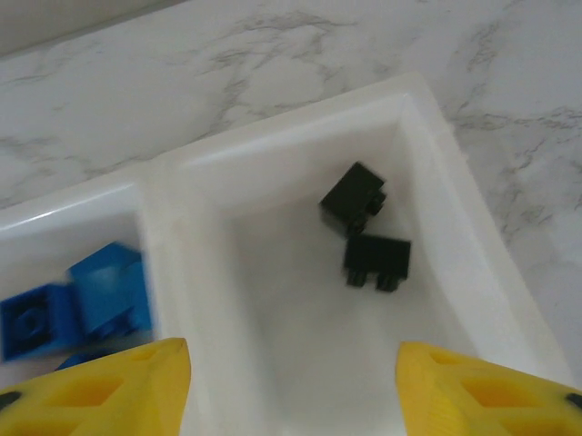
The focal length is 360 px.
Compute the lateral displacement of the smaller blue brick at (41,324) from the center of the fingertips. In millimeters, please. Left 127 mm.
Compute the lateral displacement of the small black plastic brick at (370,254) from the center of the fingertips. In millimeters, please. Right 37 mm.
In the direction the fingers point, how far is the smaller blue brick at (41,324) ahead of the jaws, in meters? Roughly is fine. 0.07 m.
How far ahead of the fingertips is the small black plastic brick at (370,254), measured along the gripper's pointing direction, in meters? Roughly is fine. 0.08 m.
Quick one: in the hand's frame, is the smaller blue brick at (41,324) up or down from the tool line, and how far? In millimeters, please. Down 50 mm.
